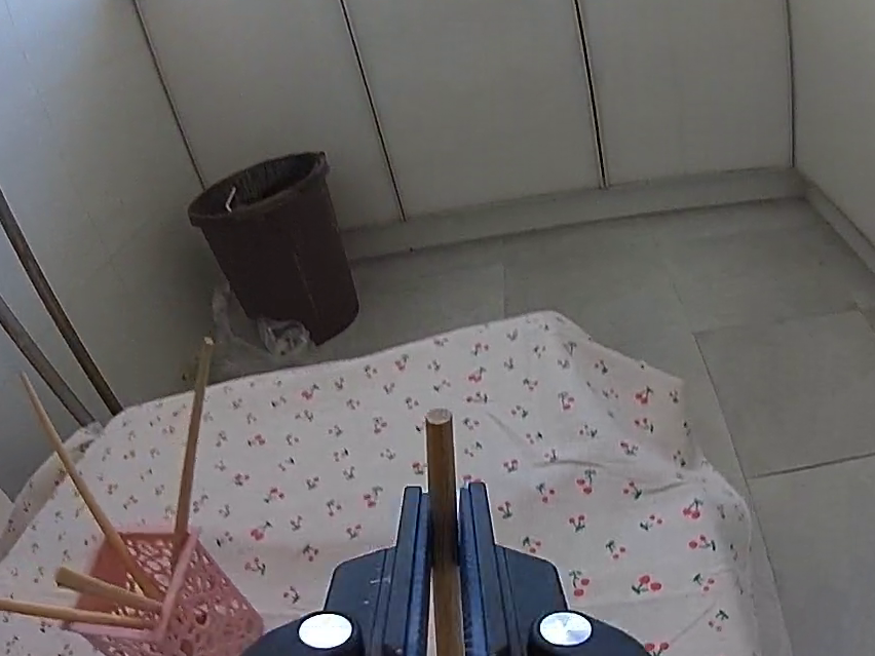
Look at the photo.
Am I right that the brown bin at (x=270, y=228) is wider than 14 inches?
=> No.
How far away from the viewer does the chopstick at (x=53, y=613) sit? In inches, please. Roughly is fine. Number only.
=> 11
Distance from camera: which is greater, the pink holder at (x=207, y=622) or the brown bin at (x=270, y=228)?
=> brown bin
